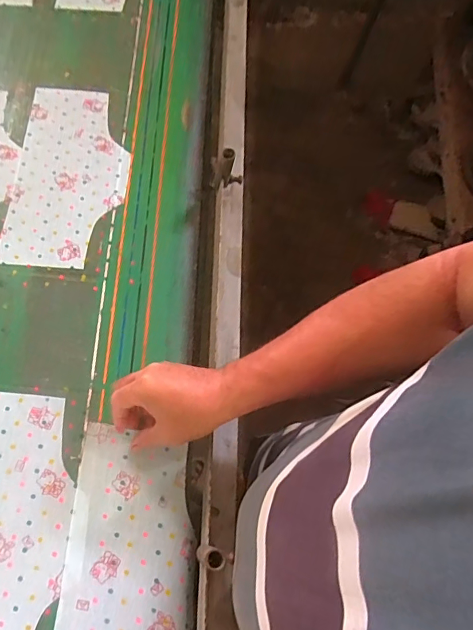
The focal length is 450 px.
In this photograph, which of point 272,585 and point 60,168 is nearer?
point 272,585

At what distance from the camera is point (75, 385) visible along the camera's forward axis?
1.744ft

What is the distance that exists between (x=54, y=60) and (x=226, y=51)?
0.299 m

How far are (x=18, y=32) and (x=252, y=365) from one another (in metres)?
0.753

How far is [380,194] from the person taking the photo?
200.0 centimetres

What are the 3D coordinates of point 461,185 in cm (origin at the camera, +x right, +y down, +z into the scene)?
(58.8, -33.4, 146.5)

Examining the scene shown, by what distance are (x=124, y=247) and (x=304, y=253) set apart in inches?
51.06

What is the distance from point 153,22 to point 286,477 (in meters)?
0.829

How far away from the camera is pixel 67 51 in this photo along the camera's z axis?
2.625ft

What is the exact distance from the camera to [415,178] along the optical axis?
206.0 cm

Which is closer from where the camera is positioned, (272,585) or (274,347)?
(272,585)

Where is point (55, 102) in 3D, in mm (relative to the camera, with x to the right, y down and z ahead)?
(-302, -339, 746)

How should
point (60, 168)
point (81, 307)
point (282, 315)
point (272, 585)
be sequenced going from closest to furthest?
point (272, 585) < point (81, 307) < point (60, 168) < point (282, 315)

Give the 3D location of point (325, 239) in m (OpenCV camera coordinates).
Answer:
(0.308, -0.268, 1.898)

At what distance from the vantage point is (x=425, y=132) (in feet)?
7.177

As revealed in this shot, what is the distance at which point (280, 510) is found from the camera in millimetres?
364

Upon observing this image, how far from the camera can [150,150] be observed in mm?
726

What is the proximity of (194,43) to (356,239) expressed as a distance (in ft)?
3.887

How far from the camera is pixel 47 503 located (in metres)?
0.463

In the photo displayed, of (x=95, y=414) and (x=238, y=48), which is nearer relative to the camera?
(x=95, y=414)

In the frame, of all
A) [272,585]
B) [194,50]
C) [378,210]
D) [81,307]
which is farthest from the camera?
[378,210]

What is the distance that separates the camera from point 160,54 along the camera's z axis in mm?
837

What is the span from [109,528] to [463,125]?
5.130ft
